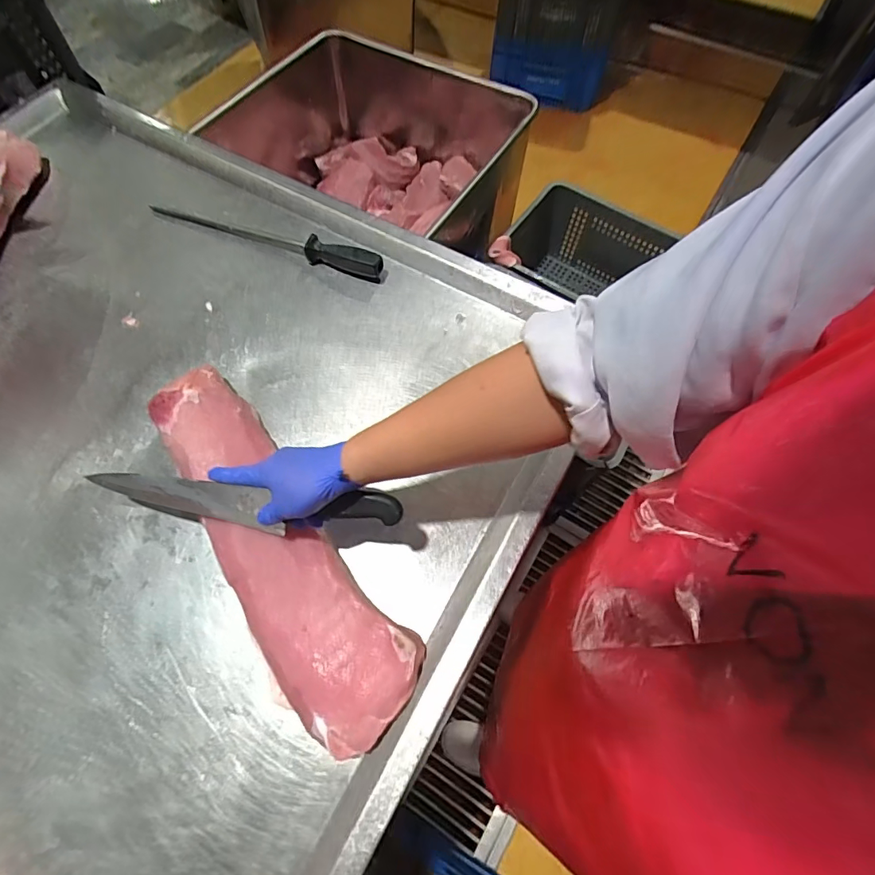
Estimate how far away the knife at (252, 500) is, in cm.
50.9
